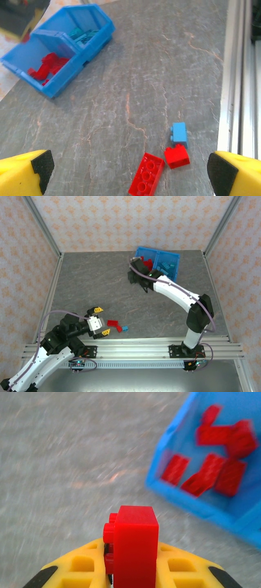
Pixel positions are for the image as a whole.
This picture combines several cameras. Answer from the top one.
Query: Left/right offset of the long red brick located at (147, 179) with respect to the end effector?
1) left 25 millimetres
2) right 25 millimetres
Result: 2
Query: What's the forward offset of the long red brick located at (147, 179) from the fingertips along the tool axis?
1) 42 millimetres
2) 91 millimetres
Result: 2
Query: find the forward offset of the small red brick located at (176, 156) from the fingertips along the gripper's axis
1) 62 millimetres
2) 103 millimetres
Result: 2
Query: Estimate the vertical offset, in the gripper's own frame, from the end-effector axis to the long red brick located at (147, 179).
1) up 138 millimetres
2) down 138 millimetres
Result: 2
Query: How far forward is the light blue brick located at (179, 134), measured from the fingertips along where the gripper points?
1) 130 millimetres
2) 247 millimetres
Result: 1
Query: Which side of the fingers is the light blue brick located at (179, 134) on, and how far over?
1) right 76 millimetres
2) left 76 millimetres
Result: 1
